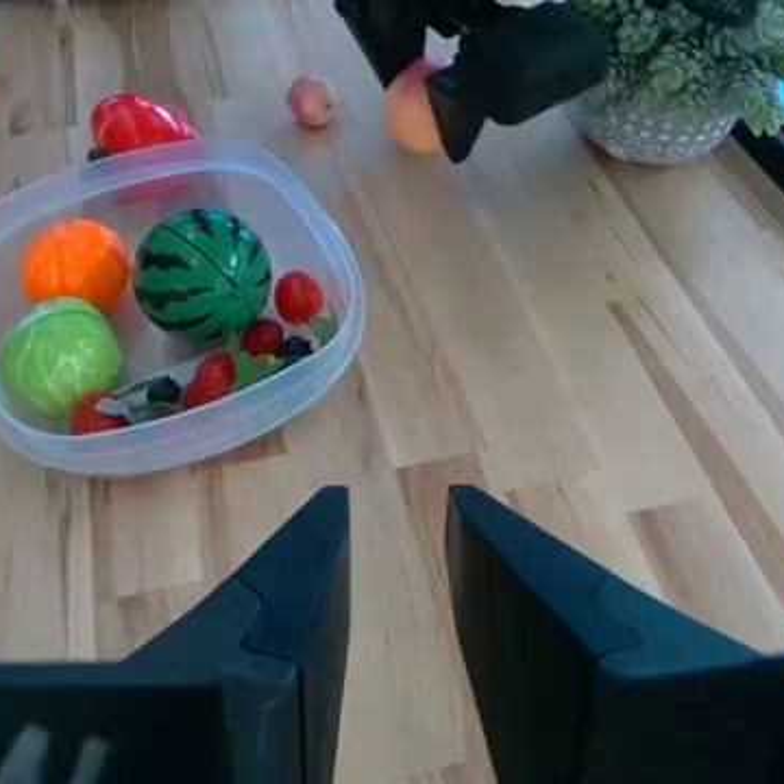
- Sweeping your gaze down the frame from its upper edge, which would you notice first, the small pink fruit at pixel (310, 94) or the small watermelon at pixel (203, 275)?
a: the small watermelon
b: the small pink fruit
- b
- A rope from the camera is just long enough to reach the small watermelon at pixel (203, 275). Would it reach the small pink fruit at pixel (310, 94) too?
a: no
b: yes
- a
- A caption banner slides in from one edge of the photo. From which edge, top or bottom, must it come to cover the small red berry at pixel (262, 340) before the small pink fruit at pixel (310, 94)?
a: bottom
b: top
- a
